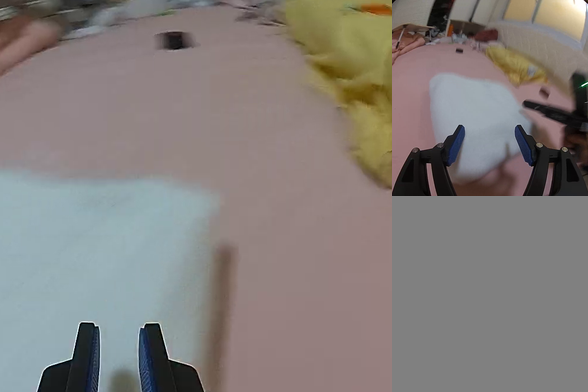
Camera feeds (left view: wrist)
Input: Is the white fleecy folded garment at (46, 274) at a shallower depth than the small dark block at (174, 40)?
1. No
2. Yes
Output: 2. Yes
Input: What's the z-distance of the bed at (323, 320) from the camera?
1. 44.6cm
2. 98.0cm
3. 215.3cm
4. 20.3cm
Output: 4. 20.3cm
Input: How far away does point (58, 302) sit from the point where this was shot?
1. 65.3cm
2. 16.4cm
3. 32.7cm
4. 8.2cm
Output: 2. 16.4cm
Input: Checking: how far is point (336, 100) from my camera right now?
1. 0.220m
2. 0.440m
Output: 2. 0.440m
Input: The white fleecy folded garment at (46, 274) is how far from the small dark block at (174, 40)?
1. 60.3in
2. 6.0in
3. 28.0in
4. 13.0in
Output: 3. 28.0in
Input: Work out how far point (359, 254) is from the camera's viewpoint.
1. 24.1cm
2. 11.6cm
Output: 1. 24.1cm
